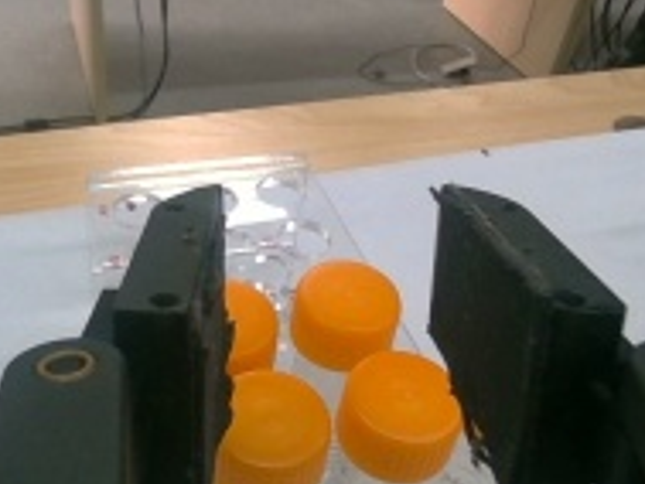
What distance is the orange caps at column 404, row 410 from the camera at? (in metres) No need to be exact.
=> 0.12 metres
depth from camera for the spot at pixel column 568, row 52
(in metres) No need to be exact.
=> 1.90 metres
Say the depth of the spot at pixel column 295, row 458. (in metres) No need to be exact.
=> 0.11 metres
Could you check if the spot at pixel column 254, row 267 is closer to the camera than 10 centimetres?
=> Nope
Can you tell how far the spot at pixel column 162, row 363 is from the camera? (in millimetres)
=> 77 millimetres
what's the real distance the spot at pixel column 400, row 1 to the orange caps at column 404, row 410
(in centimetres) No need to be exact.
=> 241 centimetres
